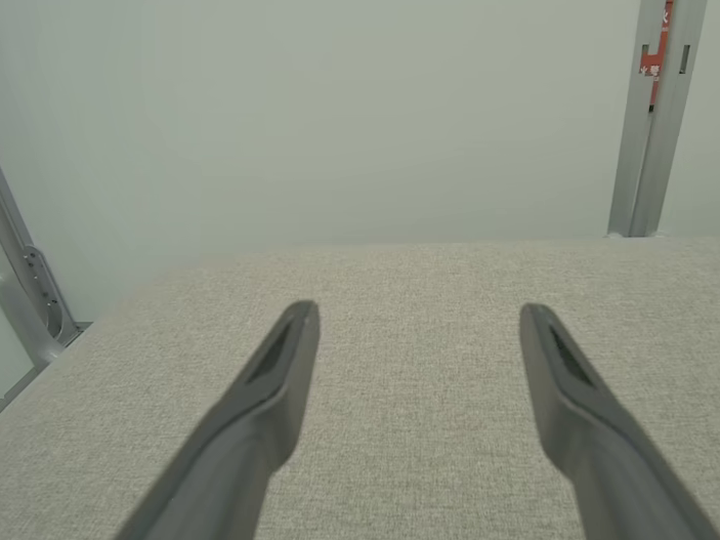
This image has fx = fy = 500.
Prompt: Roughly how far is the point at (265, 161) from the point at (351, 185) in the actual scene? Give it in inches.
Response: Around 5.3 inches.

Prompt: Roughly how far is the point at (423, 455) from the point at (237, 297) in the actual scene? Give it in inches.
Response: Around 8.9 inches.

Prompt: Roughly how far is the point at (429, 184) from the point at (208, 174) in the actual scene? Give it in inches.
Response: Around 13.4 inches.

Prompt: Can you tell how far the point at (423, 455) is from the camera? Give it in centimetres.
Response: Around 24.3 centimetres.

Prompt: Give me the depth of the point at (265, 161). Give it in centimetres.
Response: Around 77.4 centimetres.

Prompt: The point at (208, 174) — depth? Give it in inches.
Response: Around 31.4 inches.

